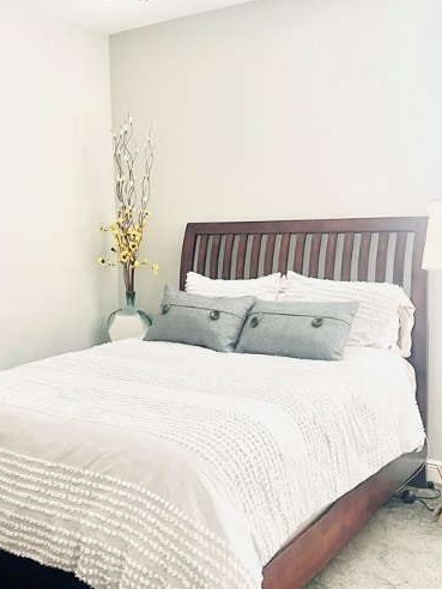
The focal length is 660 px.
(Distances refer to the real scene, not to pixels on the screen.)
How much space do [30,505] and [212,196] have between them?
110 inches

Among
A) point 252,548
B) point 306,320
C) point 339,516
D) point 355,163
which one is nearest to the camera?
point 252,548

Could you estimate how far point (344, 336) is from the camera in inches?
123

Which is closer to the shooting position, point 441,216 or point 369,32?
point 441,216

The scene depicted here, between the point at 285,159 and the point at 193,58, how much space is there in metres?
1.01

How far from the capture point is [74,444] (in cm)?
204

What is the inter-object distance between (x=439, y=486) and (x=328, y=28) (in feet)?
8.72

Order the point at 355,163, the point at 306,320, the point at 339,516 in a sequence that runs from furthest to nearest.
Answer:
the point at 355,163, the point at 306,320, the point at 339,516

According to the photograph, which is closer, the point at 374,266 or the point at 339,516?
the point at 339,516

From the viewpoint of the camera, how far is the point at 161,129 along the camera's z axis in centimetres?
460

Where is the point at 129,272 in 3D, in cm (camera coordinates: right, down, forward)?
(-62, -15, 447)

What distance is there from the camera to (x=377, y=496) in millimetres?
2932

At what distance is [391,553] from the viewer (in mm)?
2793

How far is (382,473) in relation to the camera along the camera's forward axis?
296cm

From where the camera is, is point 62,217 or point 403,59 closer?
point 403,59

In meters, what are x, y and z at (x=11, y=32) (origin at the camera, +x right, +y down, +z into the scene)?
(-1.29, -1.61, 4.03)

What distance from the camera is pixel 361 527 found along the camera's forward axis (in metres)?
2.80

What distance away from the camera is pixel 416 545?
2869 millimetres

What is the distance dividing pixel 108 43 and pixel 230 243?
1.85 m

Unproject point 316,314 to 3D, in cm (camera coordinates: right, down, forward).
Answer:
(47, 10, 322)

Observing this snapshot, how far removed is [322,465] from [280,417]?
0.85ft

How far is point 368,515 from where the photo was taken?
2.85 metres

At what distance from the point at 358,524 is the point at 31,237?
2.65 m
